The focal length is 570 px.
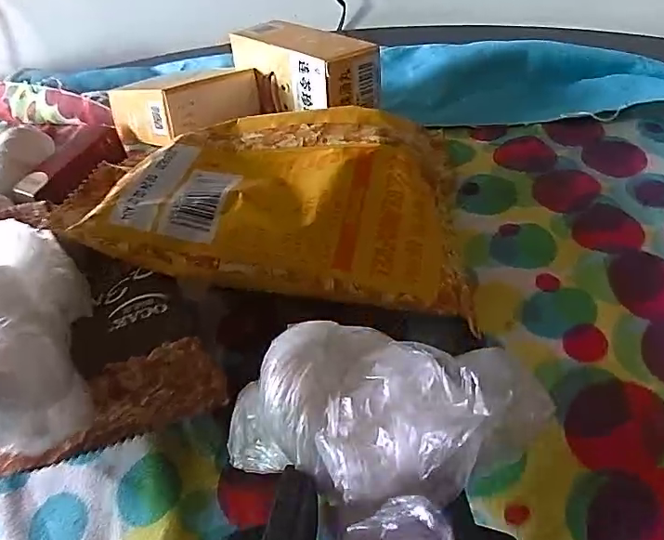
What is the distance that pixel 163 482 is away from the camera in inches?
6.29

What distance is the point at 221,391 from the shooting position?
5.98 inches

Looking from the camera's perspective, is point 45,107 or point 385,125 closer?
point 385,125

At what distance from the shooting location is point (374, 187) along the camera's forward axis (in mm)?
184

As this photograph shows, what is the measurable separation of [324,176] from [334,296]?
4.1 cm

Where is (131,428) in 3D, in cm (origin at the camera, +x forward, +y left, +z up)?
(14.5, 5.5, -4.2)

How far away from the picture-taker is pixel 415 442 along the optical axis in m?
0.103

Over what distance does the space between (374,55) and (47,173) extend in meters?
0.179

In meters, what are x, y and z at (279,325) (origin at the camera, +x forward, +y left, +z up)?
(0.195, 0.018, -0.019)

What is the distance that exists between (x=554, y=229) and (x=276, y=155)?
0.346ft

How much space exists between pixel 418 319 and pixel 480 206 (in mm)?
62

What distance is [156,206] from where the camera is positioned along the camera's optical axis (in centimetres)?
17.8

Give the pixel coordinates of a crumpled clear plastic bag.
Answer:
(384, 405)

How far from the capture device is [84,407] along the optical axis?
139mm

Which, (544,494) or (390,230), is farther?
(390,230)

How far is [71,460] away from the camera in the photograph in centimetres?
17.4

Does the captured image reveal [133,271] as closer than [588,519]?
No

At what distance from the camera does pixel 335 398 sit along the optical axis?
116mm
